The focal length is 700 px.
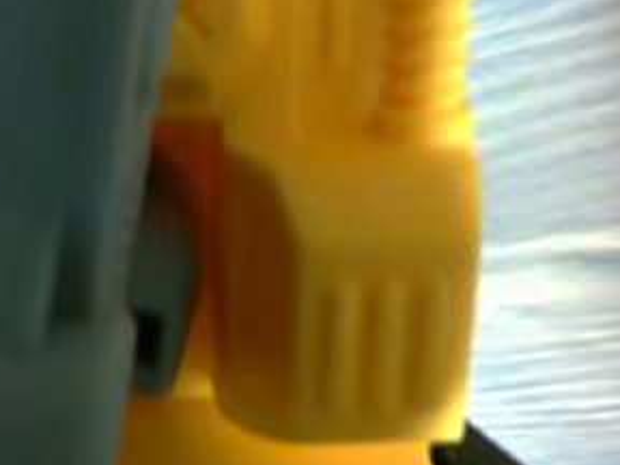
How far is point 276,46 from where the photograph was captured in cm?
7.6

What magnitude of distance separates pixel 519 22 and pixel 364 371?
0.135 meters

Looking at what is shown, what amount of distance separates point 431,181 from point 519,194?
0.133 m

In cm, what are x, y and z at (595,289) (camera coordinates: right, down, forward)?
(7.6, 1.5, 21.1)

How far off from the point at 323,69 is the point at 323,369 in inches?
1.21

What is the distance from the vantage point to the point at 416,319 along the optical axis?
0.232ft

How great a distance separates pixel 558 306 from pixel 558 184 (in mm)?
36

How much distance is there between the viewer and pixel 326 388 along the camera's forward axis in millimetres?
71

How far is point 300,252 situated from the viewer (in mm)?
68

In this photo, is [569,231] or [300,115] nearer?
[300,115]

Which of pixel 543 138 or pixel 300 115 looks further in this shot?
pixel 543 138

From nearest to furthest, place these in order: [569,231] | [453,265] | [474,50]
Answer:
[453,265] → [474,50] → [569,231]

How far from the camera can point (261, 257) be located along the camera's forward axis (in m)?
0.071

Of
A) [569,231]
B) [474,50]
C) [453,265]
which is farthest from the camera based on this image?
[569,231]

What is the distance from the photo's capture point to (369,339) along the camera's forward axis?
0.230 feet

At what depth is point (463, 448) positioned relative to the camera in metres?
0.081

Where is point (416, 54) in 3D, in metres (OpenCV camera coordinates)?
(0.011, -0.018, 0.073)

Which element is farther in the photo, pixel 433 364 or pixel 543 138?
pixel 543 138

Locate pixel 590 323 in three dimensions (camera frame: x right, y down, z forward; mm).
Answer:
(76, 25, 215)

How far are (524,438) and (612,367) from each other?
0.105ft

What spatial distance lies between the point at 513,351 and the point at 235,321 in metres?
0.155

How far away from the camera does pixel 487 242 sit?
0.200 m

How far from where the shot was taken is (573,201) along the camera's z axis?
0.200 m
